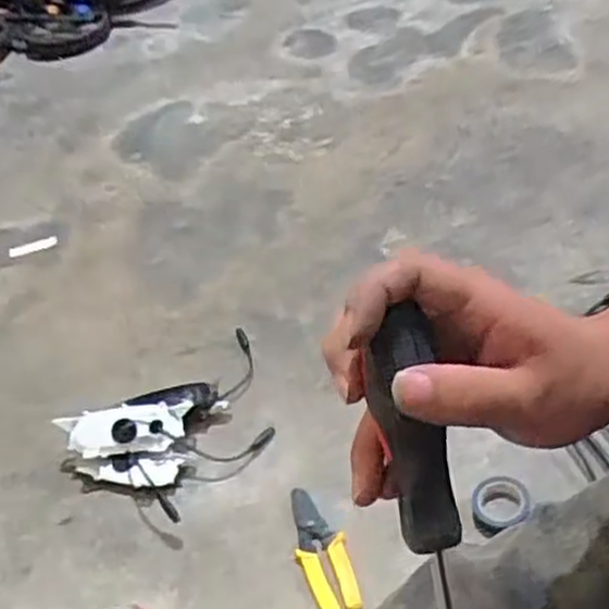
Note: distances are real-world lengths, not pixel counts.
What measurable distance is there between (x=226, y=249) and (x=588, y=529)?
0.798m

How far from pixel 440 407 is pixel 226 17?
1.497 m

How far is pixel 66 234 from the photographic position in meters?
1.308

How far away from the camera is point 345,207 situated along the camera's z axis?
48.54 inches

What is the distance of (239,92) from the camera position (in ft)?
4.828

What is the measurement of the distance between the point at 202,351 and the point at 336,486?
292mm

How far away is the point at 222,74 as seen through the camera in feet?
5.111

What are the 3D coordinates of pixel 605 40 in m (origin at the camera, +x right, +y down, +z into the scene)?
(0.546, -0.472, 1.461)

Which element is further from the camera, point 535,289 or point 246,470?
point 535,289

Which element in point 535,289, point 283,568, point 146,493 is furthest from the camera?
point 535,289

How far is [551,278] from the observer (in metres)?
1.063

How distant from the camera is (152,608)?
0.846m

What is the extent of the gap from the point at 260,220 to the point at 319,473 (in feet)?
1.426

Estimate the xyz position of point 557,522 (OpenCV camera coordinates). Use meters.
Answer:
(0.156, 0.135, 0.471)

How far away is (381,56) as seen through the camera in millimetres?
1509

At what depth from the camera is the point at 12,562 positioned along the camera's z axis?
916 millimetres

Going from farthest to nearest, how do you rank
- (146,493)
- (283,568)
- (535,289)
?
(535,289), (146,493), (283,568)

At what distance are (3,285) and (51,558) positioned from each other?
17.15 inches

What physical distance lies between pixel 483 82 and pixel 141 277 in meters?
0.678

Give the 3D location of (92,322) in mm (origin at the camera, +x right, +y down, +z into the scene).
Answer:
(-268, 30, 1128)

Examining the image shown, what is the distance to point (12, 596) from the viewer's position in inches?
34.76
